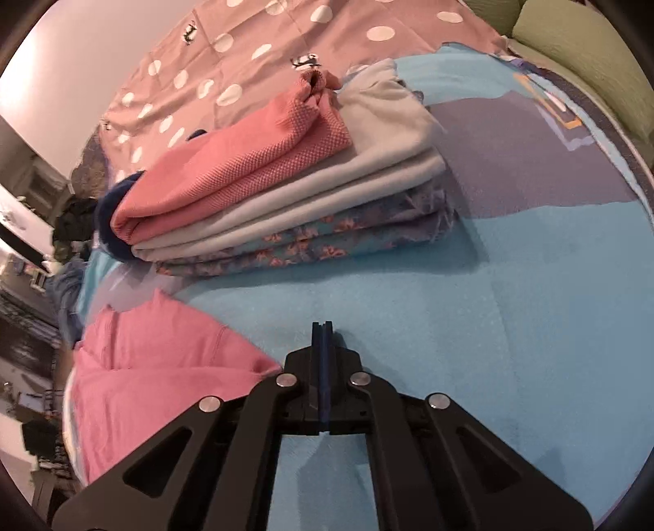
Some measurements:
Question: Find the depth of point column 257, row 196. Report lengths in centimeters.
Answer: 12.3

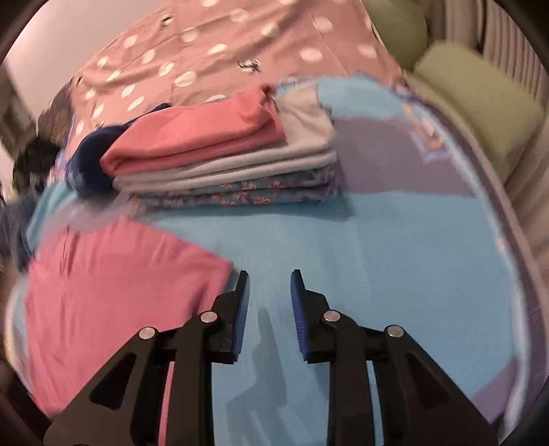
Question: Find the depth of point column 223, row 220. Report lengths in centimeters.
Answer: 17.9

